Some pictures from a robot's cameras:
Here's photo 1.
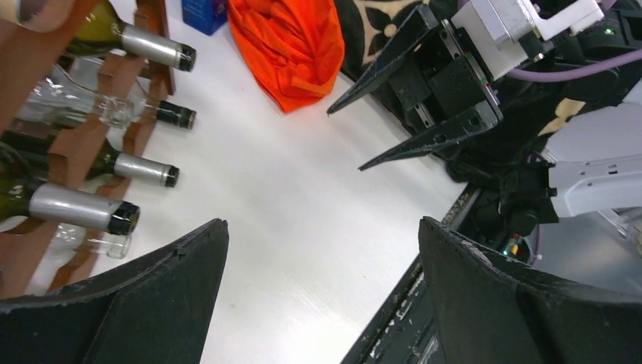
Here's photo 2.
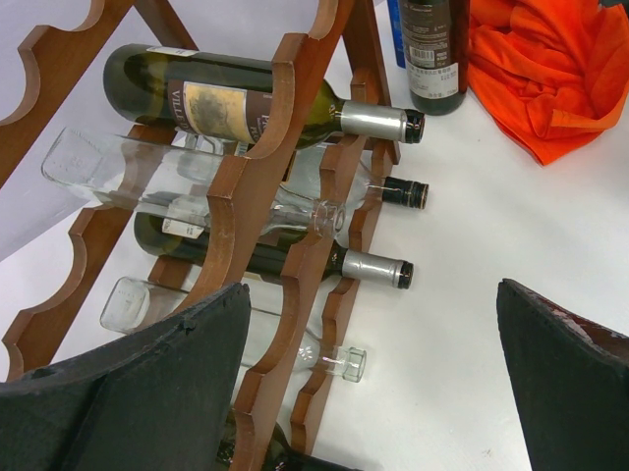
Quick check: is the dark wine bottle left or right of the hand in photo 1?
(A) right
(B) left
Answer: B
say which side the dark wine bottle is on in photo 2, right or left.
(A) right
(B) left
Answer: A
